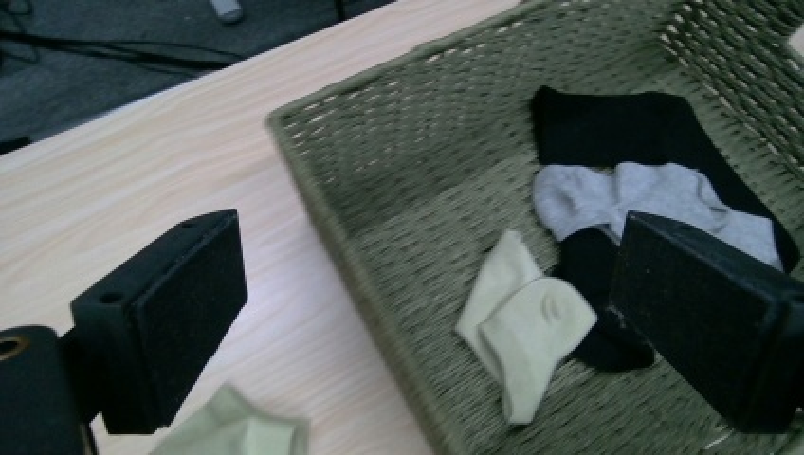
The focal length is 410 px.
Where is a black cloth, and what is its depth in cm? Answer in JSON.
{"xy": [639, 127], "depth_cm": 35.2}
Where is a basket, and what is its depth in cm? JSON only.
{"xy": [408, 146], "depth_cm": 32.2}
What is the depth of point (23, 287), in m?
0.297
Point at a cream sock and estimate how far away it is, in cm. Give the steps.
Location: (539, 325)
Endpoints: (487, 319), (555, 364)
Size in pixels = sqrt((555 - 487)^2 + (364 - 319)^2) = 82 px
Real size ≈ 5.3 cm
Distance from the camera = focal length * real size / size in pixels = 410 * 5.3 / 82 = 26.5 cm
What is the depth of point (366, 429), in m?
0.269
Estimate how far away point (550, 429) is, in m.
0.269
